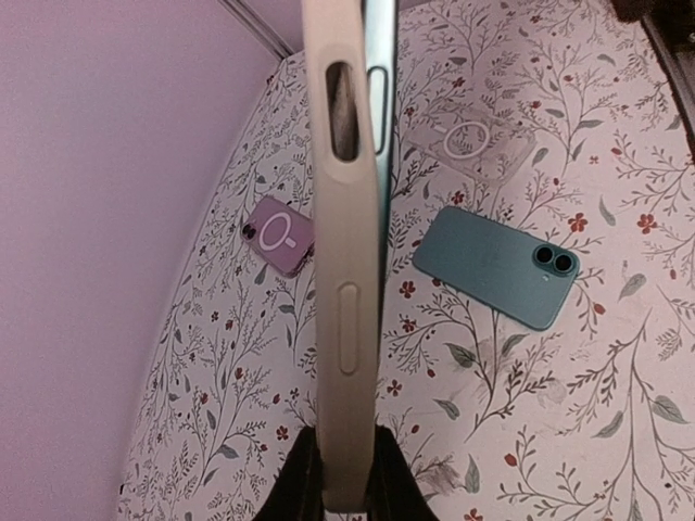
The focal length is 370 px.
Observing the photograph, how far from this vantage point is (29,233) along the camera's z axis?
41.5 centimetres

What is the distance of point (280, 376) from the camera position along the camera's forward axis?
38.7 centimetres

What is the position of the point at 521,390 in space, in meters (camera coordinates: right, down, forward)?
(0.135, 0.103, 0.248)

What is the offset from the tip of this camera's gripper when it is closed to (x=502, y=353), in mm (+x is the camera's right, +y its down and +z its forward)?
(125, 26, 176)

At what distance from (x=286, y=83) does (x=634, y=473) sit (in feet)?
2.63

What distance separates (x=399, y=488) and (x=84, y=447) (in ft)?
2.13

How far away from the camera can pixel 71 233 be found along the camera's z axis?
47.0 cm

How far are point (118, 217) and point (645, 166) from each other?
2.310 feet

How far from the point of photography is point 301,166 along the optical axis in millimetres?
531

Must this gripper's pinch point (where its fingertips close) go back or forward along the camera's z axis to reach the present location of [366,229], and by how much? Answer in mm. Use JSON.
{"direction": "back", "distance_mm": 27}

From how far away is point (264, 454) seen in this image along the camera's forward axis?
1.156ft

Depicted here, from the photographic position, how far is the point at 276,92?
708 mm

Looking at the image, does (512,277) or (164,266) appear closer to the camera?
(512,277)

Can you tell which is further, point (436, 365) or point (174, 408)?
point (174, 408)

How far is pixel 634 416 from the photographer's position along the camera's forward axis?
0.619 feet

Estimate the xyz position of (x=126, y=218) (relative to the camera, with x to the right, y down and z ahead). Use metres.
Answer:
(-0.364, -0.061, 0.547)

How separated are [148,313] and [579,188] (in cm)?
64.1

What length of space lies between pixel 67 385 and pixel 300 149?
20.99 inches

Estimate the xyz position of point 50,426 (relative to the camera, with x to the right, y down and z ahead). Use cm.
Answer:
(-46.3, 26.9, 41.4)

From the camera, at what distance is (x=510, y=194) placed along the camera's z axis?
32.2 cm

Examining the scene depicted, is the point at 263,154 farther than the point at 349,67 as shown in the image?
Yes

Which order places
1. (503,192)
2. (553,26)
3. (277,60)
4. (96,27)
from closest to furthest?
(503,192) → (553,26) → (96,27) → (277,60)

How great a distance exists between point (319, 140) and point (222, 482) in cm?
44.0

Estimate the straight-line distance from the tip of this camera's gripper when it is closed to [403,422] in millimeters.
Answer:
223

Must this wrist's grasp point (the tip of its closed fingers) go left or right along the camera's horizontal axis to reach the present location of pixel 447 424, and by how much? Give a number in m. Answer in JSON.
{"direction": "right", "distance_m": 0.083}

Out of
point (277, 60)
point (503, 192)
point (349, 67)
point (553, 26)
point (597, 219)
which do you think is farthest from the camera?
point (277, 60)

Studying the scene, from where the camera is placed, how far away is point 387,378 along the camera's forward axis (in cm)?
31.8
